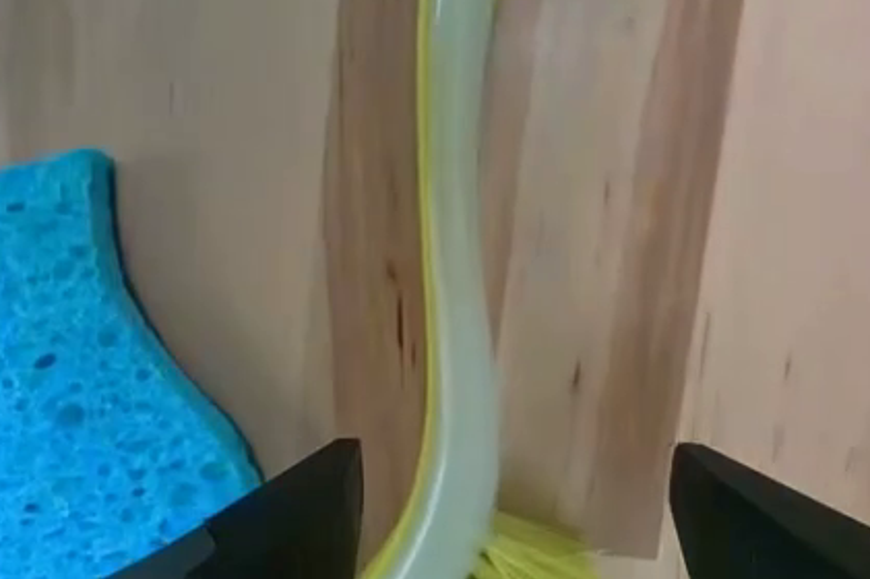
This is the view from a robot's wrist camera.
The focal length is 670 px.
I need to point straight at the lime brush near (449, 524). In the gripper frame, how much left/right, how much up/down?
Left: 0.6 in and down: 0.8 in.
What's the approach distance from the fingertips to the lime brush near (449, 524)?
0.7 in.
